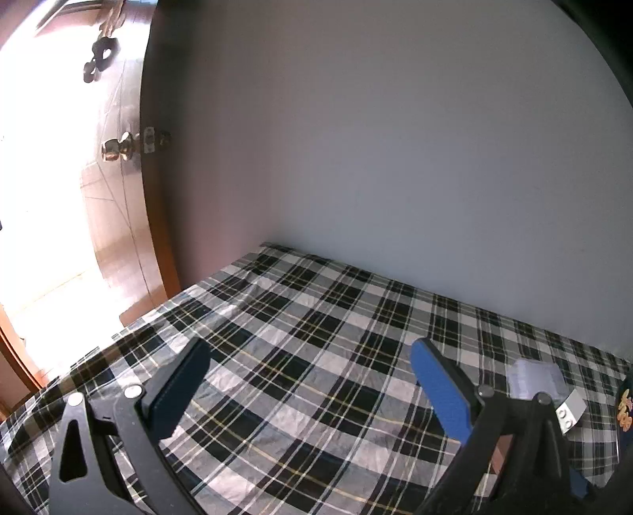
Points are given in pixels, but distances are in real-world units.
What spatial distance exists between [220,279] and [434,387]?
0.302 meters

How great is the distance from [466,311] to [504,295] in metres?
0.069

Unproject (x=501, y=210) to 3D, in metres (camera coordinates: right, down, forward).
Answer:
(0.242, -0.075, 0.227)

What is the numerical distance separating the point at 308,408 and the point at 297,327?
95 millimetres

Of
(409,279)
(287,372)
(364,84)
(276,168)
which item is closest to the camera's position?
(287,372)

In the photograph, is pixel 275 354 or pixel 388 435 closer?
pixel 388 435

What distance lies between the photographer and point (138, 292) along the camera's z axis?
1.799ft

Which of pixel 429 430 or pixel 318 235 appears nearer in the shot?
pixel 429 430

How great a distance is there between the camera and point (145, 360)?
186mm

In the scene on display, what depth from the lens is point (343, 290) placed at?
313 mm

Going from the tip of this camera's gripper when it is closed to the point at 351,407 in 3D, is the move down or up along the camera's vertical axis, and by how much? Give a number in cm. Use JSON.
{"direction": "down", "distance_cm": 7.4}

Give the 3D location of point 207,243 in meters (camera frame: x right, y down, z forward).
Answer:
(-0.243, -0.063, 0.538)

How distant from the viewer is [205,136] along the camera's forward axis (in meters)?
0.411

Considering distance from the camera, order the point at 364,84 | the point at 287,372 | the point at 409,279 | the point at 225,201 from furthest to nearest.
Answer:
the point at 225,201, the point at 409,279, the point at 364,84, the point at 287,372

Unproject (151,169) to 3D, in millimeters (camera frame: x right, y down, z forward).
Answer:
(-334, -211, 401)

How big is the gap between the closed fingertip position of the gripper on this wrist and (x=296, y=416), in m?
0.082

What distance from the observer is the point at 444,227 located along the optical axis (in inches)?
10.98

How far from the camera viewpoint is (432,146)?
0.243 metres

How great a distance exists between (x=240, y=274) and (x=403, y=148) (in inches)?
11.03

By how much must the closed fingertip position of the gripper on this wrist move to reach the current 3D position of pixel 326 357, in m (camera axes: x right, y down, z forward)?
(0.017, 0.046, 0.085)

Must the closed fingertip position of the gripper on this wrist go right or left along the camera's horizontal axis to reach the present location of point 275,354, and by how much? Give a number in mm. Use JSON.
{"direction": "left", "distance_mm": 31}

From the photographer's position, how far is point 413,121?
0.789 feet

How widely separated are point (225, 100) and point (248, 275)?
1.094 feet

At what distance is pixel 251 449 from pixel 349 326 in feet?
0.535

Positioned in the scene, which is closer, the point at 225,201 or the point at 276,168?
the point at 276,168

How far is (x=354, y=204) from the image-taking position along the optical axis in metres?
0.331

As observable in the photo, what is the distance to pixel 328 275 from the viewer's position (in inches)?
13.53
